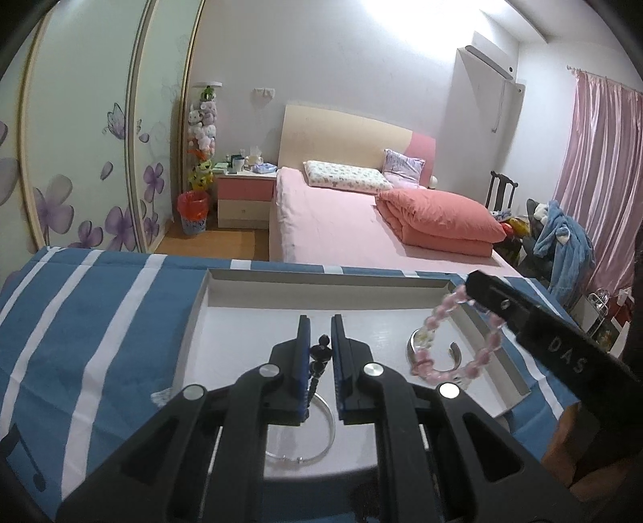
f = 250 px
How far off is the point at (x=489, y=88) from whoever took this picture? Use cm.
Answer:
Approx. 177.9 centimeters.
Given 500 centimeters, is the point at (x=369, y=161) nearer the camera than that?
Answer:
Yes.
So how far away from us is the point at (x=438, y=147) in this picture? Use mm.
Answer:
Approx. 2142 millimeters.
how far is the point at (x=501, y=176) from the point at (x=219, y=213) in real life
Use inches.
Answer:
Approx. 107.4 inches.
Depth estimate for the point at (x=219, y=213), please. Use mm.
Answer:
Approx. 1825 millimeters.
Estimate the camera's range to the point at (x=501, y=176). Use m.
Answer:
Approx. 1.939 meters.
